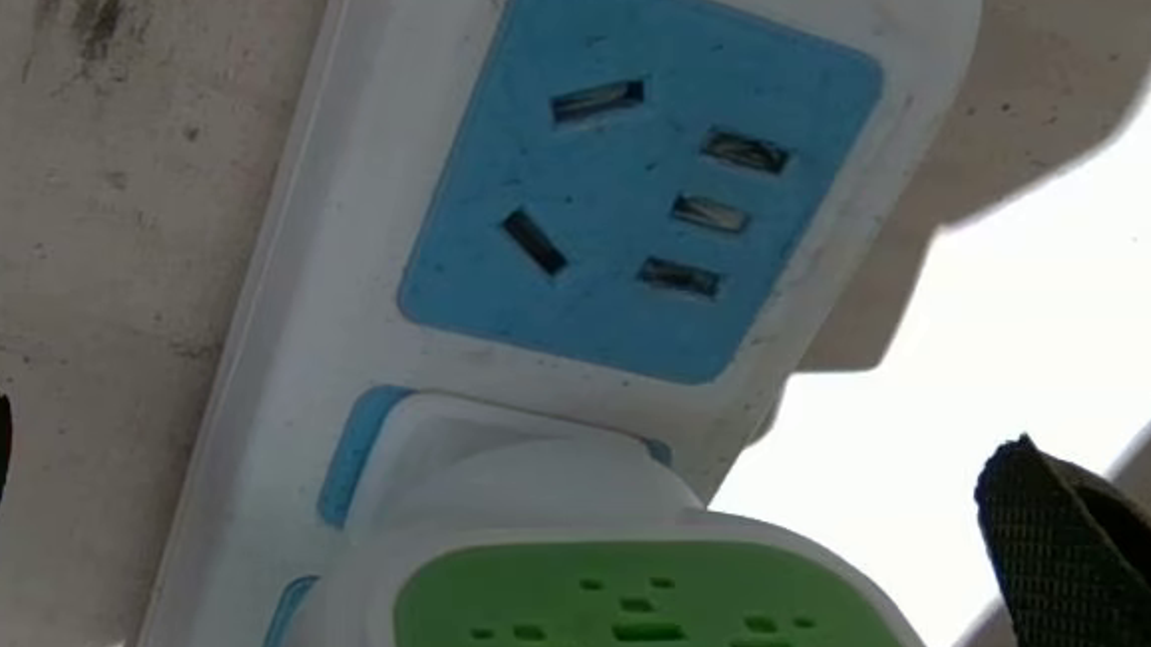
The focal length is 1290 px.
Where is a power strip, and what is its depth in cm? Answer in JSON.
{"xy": [640, 62], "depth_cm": 11.5}
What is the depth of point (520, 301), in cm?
12.7
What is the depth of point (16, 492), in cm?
16.1
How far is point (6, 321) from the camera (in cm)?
14.7
